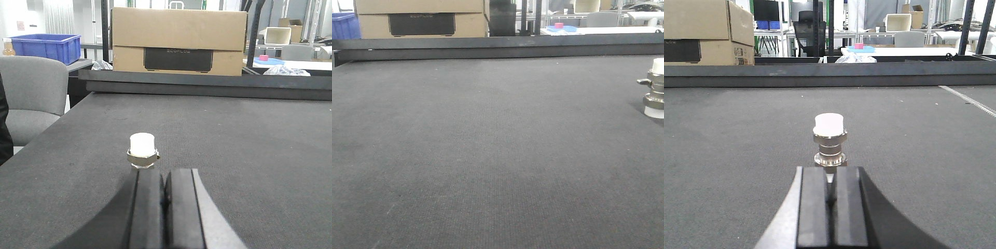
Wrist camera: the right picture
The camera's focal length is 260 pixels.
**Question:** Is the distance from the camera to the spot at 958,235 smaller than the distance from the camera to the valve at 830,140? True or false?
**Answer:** True

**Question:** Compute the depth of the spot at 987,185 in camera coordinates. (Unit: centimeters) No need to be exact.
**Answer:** Roughly 38 centimeters

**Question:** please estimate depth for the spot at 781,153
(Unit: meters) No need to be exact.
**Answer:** Roughly 0.48 meters

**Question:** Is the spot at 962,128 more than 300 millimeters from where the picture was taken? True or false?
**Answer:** True

